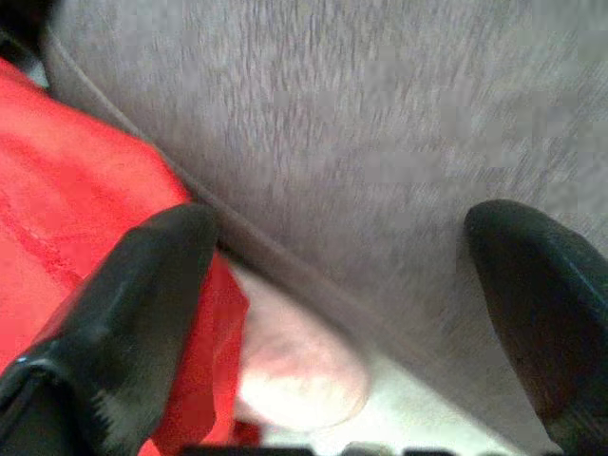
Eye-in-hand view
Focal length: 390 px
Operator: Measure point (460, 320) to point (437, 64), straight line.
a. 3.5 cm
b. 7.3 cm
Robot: b
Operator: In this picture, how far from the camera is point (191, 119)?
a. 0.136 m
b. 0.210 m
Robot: a
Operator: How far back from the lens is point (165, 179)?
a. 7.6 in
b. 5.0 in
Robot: b
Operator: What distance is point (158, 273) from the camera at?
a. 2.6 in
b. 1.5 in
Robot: a
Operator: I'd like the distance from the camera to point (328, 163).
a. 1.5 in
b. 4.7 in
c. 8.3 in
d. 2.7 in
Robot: b
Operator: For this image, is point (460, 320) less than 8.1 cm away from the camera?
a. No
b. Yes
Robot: a
